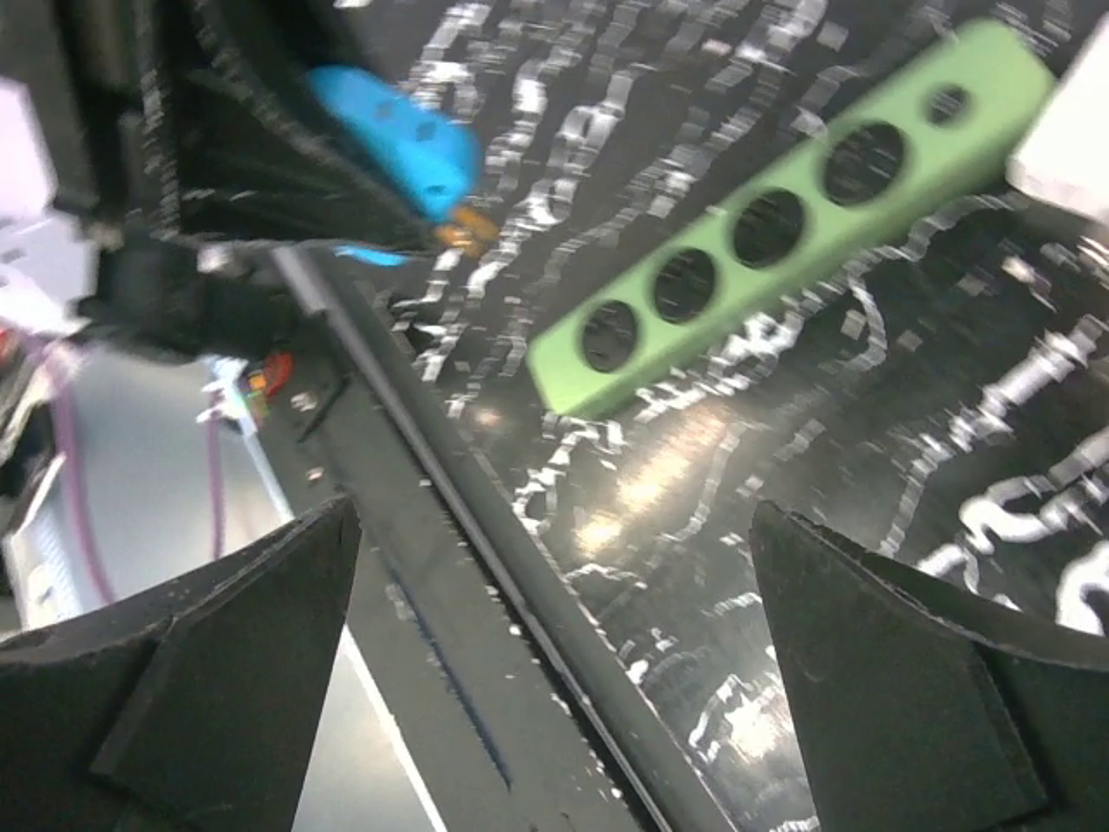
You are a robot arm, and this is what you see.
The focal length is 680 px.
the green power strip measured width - 2 in
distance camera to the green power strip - 10 in
